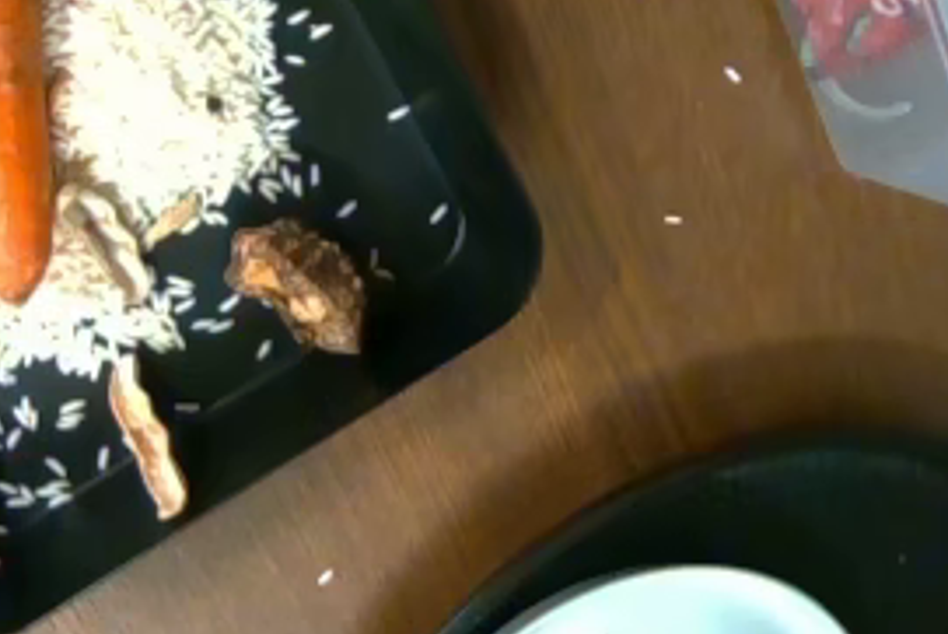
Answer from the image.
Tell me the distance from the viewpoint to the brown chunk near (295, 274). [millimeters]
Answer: ~307 mm
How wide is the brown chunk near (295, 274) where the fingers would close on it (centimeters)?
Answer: ~2.4 cm
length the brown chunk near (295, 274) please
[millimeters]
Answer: ~41 mm
